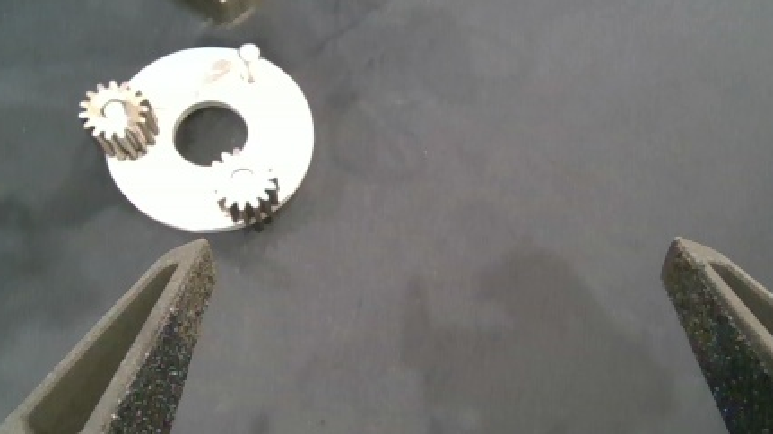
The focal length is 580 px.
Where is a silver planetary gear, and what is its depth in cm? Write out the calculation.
Pixel: (119, 115)
Edges: (96, 139), (145, 99)
Size in pixels = √((145 − 96)² + (139 − 99)²) = 63 px
Actual size ≈ 4.0 cm
Distance from the camera = focal length × actual size / size in pixels = 580 × 4.0 / 63 = 36.8 cm
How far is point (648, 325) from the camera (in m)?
0.388
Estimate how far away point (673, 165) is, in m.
0.424
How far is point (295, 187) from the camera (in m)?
0.389
